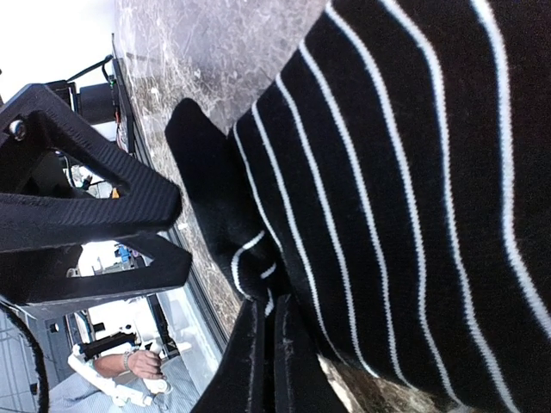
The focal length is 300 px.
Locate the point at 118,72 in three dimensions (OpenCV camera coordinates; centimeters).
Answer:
(-23.5, -21.2, 39.2)

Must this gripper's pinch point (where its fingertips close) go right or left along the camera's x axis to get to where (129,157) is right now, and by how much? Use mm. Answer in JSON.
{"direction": "left", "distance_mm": 45}

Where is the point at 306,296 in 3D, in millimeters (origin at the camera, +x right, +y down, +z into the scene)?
(11, 24, 77)

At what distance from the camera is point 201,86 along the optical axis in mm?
119

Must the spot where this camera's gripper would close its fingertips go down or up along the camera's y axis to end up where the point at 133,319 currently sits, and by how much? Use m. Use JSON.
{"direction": "down", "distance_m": 0.345}

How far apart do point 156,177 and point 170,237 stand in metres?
0.192

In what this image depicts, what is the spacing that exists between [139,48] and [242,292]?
0.252m

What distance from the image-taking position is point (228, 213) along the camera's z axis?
0.088 meters

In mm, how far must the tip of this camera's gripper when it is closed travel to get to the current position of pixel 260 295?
6

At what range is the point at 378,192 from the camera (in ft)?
0.167

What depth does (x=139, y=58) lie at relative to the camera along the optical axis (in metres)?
0.237

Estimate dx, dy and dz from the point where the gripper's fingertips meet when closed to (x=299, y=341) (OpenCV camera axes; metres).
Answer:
(0.005, -0.002, -0.024)

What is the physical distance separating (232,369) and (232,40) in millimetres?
93

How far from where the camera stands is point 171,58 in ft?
0.485

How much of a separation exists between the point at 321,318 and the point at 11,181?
0.349 ft

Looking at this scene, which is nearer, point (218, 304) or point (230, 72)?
point (230, 72)

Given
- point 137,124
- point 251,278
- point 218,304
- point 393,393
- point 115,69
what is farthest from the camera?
point 115,69

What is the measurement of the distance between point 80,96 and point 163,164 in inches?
9.95

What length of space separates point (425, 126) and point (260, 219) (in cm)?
5.7

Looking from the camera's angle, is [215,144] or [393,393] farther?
[215,144]

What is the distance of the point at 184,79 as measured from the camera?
0.448 feet

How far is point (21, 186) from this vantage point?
0.077 meters

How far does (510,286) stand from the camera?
0.105 feet

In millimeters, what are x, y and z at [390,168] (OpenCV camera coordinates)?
(21, -7, 48)

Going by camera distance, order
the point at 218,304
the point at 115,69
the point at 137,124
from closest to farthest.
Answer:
the point at 218,304 → the point at 137,124 → the point at 115,69

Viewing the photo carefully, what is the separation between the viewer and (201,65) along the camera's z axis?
11.3cm
